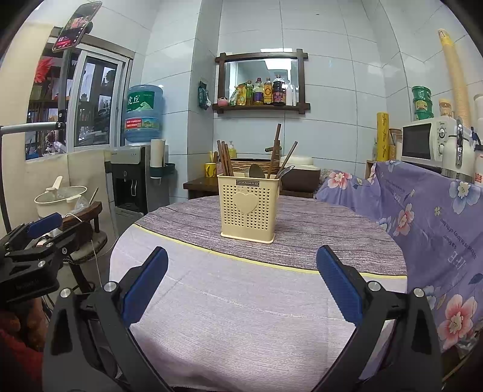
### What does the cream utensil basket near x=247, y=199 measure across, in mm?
133 mm

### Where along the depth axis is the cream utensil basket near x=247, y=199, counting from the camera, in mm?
417 mm

